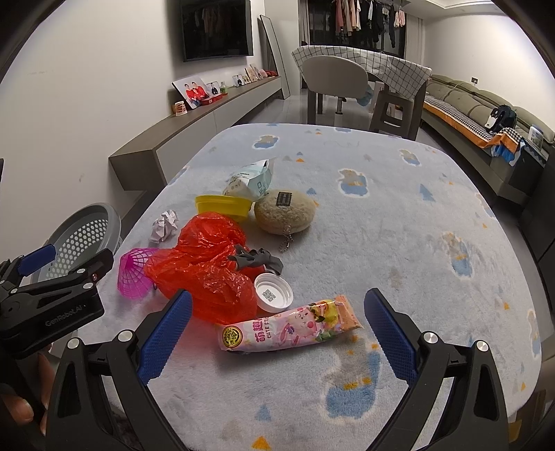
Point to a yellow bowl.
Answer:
(222, 205)

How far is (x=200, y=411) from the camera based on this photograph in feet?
0.428

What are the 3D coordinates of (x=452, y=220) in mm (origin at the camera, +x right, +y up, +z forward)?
(300, 28, 277)

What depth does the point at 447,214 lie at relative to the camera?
286 mm

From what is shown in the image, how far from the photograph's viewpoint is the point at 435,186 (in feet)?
1.124

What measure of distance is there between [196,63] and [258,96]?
0.743 m

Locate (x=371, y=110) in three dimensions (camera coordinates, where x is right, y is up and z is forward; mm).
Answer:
(1263, 1713, 2330)

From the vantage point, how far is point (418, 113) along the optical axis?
1.008 meters

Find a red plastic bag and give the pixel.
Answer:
(205, 264)

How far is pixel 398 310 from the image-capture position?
0.191 meters

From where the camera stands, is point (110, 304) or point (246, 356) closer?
point (246, 356)

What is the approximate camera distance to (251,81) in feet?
6.090

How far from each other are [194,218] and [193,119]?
95.5 centimetres

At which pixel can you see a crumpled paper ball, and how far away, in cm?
(165,224), 26.2 cm

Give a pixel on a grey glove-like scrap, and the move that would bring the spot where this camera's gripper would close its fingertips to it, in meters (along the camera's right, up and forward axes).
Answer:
(257, 260), offset (-0.022, 0.013, 0.079)

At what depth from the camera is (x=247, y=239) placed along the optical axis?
10.44 inches

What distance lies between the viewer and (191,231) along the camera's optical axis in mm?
190

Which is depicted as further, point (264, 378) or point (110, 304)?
point (110, 304)

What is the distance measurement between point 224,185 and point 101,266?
263 mm

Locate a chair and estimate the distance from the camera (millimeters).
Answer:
[333, 83], 878 millimeters

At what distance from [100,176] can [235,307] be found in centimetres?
99.5

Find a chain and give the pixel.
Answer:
[287, 237]

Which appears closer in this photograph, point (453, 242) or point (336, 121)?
point (453, 242)
